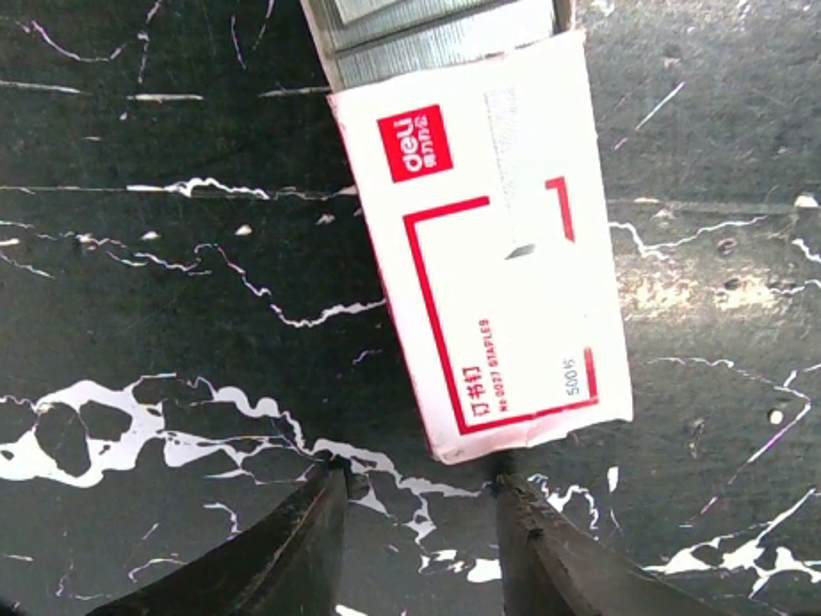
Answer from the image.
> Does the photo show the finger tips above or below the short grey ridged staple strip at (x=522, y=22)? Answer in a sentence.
The finger tips appear below the short grey ridged staple strip at (x=522, y=22) in the photo.
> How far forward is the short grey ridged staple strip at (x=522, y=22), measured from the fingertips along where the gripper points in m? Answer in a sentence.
Ignoring sideways offset, the short grey ridged staple strip at (x=522, y=22) is ahead of the fingertips along the approach axis by 0.03 m.
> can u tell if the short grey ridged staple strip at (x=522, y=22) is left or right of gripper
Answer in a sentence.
The lateral correction needed for the short grey ridged staple strip at (x=522, y=22) is to the right.
